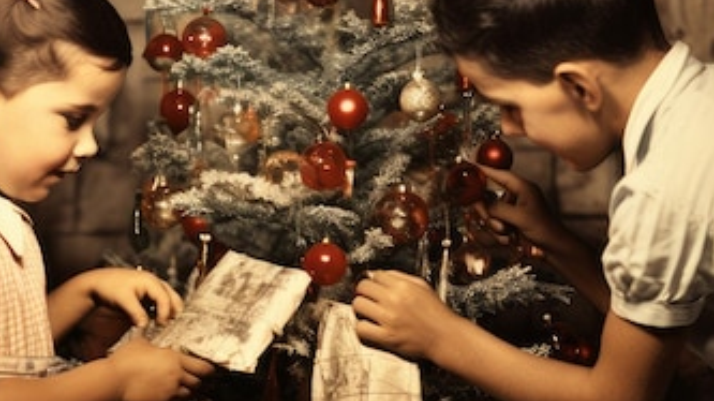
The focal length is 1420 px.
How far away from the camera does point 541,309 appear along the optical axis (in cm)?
332

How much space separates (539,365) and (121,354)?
25.0 inches

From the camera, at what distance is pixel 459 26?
7.24 feet

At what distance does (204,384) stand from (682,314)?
3.21 feet

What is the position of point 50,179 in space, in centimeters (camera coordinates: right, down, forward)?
(-49, -3, 226)

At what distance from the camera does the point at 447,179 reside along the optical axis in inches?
95.1

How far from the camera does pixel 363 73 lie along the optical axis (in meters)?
2.50

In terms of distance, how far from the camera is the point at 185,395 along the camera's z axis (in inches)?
87.4

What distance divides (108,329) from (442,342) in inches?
28.2

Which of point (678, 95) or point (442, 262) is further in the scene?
point (442, 262)

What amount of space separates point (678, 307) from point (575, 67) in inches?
15.6

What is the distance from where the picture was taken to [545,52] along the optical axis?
213cm

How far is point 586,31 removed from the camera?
212 centimetres

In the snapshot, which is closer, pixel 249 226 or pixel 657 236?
pixel 657 236

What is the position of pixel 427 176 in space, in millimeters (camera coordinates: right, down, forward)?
(124, -41, 2499)

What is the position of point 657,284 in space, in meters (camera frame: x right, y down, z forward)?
(0.41, 0.12, 1.96)

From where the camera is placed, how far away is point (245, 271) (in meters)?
2.29

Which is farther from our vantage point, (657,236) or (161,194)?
(161,194)

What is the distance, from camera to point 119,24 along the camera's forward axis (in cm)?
231

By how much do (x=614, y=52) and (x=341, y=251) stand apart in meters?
0.55

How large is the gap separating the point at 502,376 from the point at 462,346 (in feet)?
0.26
